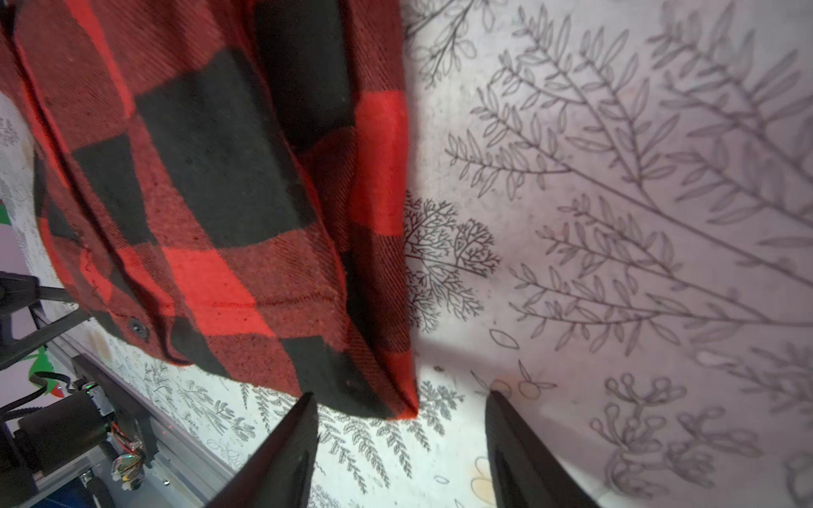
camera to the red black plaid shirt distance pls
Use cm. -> 7.6 cm
